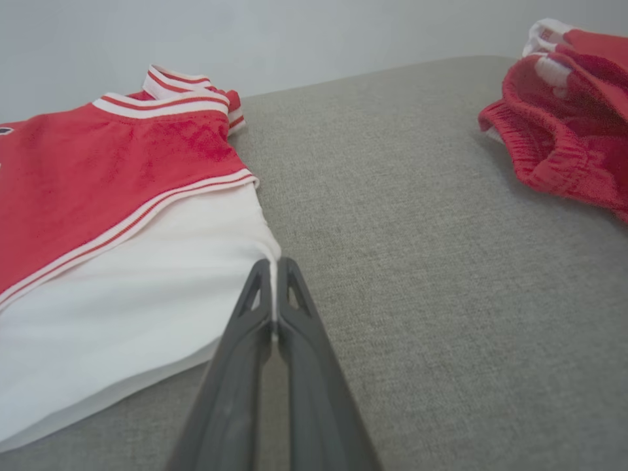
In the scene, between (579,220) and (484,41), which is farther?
(484,41)

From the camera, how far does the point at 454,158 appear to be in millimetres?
203

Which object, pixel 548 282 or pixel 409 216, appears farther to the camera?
pixel 409 216

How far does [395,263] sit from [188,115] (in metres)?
0.174

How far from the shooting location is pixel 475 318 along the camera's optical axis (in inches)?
4.92

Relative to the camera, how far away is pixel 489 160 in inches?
7.84

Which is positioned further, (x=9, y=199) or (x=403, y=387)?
(x=9, y=199)

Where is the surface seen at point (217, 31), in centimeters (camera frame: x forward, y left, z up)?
(46.2, 13.8, 29.1)

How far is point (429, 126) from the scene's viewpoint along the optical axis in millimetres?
238

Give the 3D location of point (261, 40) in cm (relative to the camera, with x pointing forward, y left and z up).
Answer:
(48.1, 7.7, 28.5)

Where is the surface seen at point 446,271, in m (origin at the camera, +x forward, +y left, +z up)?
(0.141, -0.057, -0.016)

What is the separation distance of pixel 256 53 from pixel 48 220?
42.2 cm

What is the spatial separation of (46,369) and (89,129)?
6.80 inches

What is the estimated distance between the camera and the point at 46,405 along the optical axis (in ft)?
0.337

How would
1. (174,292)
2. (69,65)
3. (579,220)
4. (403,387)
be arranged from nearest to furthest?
1. (403,387)
2. (174,292)
3. (579,220)
4. (69,65)

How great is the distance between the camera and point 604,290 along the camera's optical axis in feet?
0.428

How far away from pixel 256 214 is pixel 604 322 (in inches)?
5.99

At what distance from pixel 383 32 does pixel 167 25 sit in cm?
31.3

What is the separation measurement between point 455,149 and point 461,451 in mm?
172

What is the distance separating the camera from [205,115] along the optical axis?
22.2 cm

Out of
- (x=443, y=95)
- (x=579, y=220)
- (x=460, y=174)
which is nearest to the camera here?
(x=579, y=220)

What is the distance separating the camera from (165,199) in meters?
0.175

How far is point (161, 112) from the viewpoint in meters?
0.224
